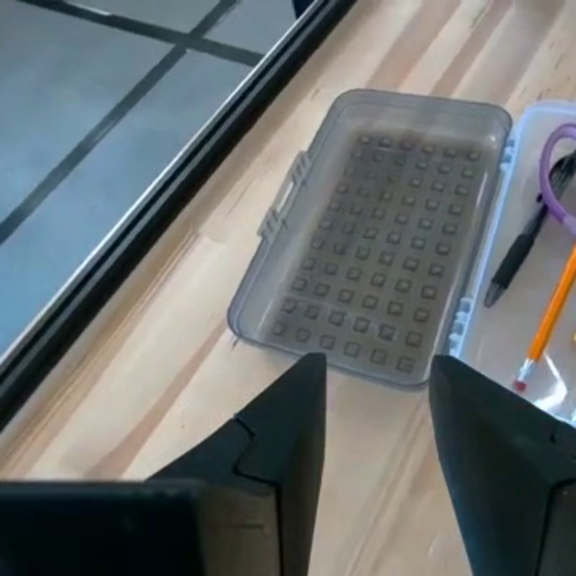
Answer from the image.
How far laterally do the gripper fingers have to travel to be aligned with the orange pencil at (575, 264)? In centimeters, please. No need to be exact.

right: 13

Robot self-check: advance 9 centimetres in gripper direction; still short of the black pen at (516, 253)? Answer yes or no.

yes

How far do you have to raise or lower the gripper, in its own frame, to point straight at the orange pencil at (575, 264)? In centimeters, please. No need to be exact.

down: 3

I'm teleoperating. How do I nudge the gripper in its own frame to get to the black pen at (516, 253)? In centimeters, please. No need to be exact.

right: 10, then down: 3, then forward: 22

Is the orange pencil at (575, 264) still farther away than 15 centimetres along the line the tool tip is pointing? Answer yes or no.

yes

